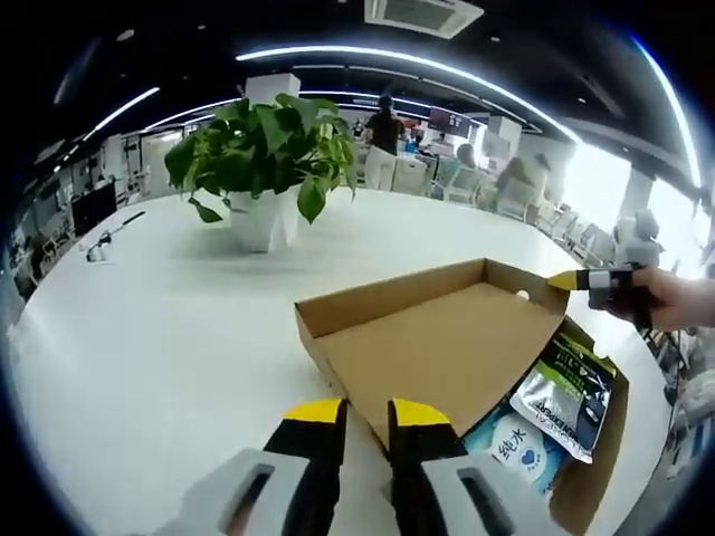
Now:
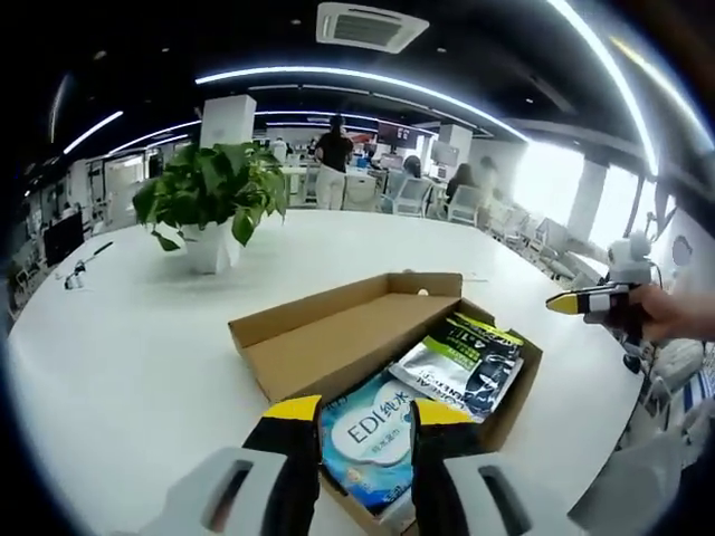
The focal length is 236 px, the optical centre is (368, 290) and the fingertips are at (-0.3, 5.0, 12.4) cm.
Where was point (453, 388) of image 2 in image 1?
[566, 423]
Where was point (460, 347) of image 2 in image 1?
[568, 375]
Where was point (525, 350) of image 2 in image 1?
[617, 380]
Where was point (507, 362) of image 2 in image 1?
[604, 393]
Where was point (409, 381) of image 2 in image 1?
[529, 416]
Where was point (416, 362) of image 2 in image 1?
[533, 392]
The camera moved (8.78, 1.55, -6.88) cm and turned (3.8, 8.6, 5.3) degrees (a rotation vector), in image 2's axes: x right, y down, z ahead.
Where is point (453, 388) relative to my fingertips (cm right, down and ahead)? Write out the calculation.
Same point in image 1: (566, 423)
Lens distortion: too large to triangulate
Depth by eye ~ 22.3 cm
Right of the camera ~ 9.0 cm
Down from the camera ~ 10.3 cm
From the fingertips = (right, down, depth) - fingertips = (9.0, 10.3, 22.3) - (-0.3, 5.0, 12.4) = (9.3, 5.3, 9.9) cm
Between the fingers? no
